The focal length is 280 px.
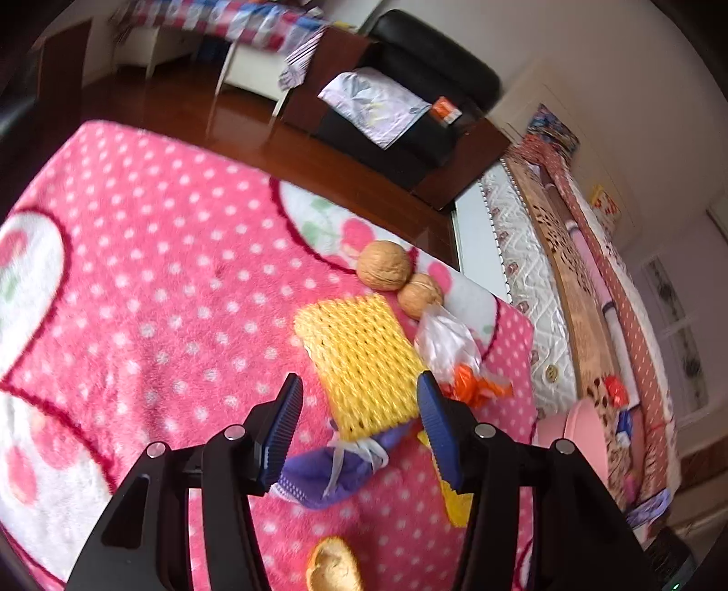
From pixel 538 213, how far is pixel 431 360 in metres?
0.878

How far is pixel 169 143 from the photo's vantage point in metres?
0.153

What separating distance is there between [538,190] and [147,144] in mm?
1242

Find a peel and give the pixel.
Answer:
(332, 568)

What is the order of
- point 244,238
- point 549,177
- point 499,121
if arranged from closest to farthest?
point 244,238 → point 549,177 → point 499,121

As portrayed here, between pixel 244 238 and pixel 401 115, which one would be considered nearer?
pixel 244 238

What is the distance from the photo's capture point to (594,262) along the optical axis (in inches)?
28.97

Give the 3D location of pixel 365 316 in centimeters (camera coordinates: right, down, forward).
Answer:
(0.2, 0.4, 15.9)

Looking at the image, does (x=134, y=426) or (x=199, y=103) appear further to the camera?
(x=199, y=103)

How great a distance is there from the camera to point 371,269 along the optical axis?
186 mm

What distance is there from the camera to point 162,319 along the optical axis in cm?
12.1

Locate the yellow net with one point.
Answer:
[360, 364]

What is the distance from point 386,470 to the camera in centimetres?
15.1

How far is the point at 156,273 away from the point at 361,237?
0.481 ft

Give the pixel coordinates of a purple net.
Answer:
(319, 478)

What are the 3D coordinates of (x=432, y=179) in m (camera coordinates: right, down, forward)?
(0.326, -0.600, 1.179)

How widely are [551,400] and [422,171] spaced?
1.065 m

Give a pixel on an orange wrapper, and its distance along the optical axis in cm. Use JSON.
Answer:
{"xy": [473, 387], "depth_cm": 15.2}

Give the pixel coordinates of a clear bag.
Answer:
(446,339)

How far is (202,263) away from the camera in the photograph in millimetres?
145

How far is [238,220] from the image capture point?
0.546ft

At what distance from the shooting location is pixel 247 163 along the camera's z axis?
0.877 meters

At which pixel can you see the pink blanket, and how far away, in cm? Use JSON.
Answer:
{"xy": [137, 273], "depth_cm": 12.0}
